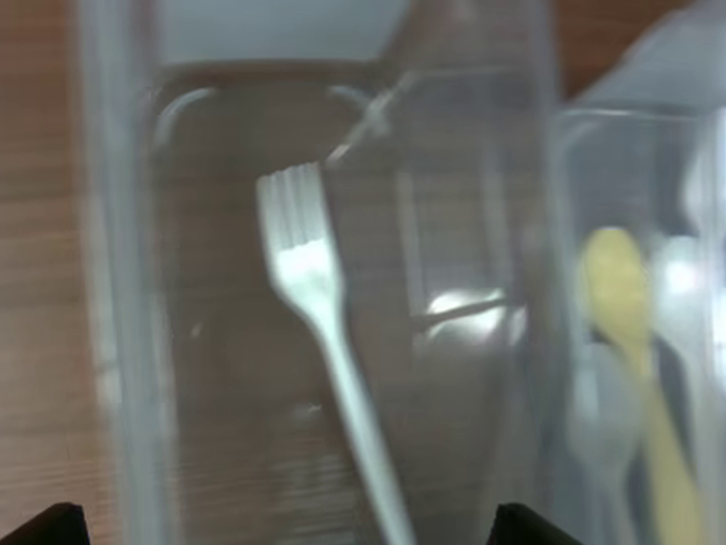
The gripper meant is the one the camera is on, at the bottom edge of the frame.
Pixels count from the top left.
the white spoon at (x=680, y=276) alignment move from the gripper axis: right 18.0 centimetres; down 2.6 centimetres
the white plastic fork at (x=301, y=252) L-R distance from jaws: right 0.3 centimetres
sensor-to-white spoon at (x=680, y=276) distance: 27.0 centimetres
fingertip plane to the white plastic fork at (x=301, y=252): 17.1 centimetres
